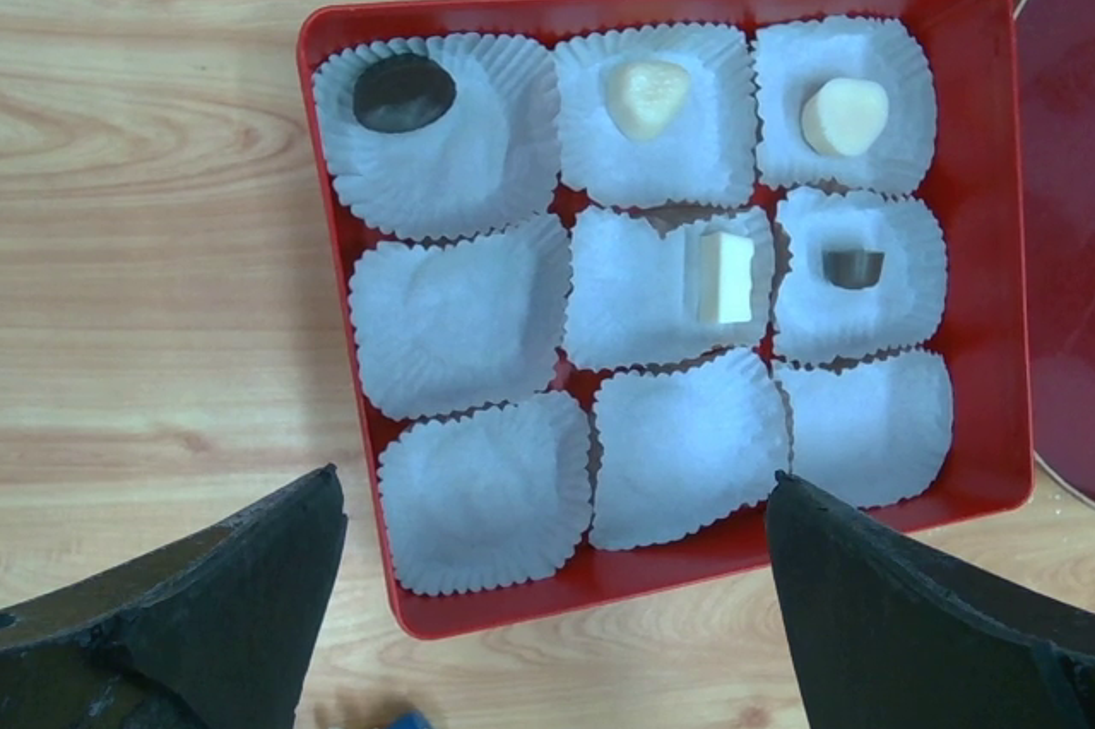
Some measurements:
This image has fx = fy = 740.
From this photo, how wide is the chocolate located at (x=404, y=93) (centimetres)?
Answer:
About 3.6 centimetres.
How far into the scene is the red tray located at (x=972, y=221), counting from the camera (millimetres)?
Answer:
296 millimetres or so.
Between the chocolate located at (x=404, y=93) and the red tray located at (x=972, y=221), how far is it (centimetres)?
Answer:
approx 22.7 centimetres
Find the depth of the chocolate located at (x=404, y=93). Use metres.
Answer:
0.259 metres from the camera.
